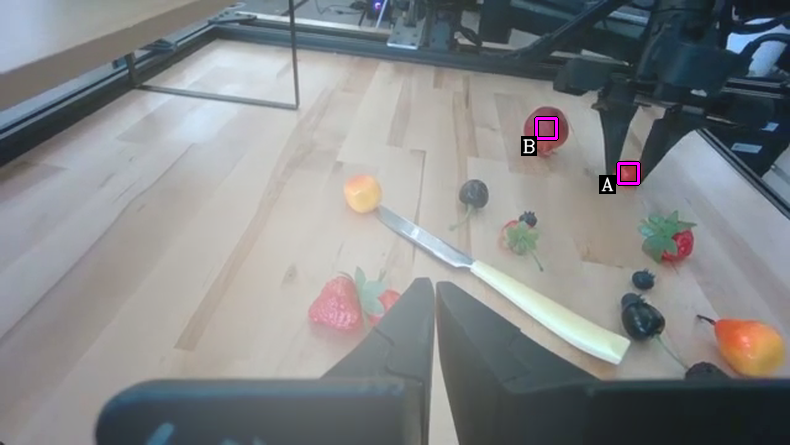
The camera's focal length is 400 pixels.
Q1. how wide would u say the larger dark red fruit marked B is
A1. Around 4.8 centimeters across.

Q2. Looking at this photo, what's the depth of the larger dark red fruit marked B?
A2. Its depth is about 42.7 centimeters.

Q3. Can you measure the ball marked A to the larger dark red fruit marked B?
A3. ~9.5 centimeters

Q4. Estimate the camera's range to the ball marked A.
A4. It's roughly 40.2 centimeters from the lens.

